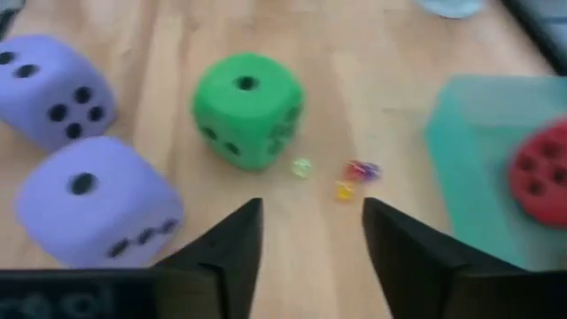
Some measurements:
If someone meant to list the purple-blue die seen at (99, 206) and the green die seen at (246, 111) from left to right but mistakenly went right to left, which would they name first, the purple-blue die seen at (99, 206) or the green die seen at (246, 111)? the green die
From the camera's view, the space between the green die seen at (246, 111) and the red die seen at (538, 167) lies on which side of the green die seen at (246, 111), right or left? right
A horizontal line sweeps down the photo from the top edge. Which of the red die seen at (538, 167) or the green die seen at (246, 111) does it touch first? the green die
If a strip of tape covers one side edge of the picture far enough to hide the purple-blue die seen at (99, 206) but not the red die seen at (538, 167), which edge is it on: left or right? left
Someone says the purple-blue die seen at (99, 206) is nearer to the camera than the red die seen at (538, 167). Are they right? yes
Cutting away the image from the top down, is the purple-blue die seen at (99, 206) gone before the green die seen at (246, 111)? no
